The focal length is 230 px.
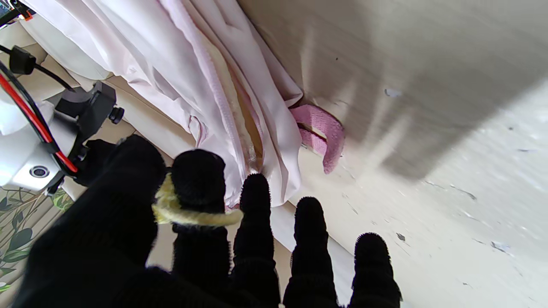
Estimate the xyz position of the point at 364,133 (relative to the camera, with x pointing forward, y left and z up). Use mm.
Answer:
(146, -64, 16)

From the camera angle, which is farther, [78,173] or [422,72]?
[78,173]

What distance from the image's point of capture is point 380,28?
90mm

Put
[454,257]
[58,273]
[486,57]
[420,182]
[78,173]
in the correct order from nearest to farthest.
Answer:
[58,273], [486,57], [420,182], [454,257], [78,173]

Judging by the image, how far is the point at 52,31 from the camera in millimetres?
774

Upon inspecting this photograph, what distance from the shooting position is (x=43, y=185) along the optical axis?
20.4cm

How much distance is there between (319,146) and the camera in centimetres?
20.4

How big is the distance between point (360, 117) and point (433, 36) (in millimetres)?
62

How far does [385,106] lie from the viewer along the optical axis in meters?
0.117

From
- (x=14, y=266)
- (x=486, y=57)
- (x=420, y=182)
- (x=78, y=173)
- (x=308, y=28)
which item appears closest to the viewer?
(x=486, y=57)

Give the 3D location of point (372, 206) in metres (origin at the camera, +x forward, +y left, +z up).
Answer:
(0.222, -0.105, -0.045)

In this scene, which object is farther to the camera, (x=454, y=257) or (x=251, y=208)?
(x=454, y=257)

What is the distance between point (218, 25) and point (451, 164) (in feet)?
0.467

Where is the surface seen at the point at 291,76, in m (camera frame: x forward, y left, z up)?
(0.156, -0.019, 0.055)

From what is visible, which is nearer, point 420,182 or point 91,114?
point 420,182

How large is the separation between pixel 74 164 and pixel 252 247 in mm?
197

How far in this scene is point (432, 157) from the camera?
0.120 meters

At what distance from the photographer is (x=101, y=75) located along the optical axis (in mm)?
690

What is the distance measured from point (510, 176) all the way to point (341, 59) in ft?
0.290

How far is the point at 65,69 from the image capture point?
2.530 ft

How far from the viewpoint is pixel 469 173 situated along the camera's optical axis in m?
0.111

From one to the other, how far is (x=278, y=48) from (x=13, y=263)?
71.3 cm
